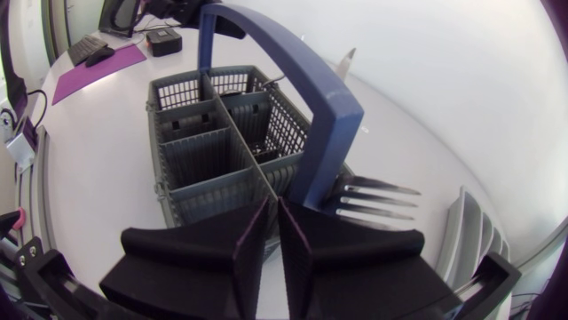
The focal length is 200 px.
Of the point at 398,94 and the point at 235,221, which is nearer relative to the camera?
the point at 235,221

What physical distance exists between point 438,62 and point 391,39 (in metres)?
0.170

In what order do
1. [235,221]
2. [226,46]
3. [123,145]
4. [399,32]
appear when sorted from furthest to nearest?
1. [226,46]
2. [399,32]
3. [123,145]
4. [235,221]

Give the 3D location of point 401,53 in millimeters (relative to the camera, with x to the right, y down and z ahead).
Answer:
(397, -303, 495)

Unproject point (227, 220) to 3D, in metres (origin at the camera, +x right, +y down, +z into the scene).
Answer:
(-0.017, 0.025, 0.067)

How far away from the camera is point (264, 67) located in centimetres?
54.2

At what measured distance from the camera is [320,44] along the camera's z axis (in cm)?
68.3

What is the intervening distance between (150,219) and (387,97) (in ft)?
2.354

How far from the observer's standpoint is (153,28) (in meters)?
0.710

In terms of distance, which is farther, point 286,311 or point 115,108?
point 115,108

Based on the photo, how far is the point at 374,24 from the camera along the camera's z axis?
0.506 metres

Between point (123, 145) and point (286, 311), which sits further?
point (123, 145)

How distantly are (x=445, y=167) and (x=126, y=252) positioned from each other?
62.9 cm

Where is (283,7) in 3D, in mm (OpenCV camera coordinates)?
(32, -600, 700)

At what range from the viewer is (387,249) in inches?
1.46

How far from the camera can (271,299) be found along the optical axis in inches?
7.05

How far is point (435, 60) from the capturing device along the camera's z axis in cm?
42.1

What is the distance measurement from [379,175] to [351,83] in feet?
1.215

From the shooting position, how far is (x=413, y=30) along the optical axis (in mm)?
428

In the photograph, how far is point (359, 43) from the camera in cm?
57.8

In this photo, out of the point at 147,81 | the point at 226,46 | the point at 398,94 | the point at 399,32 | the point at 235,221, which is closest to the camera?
the point at 235,221

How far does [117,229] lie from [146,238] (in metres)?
0.242

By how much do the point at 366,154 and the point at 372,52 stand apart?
1.352ft
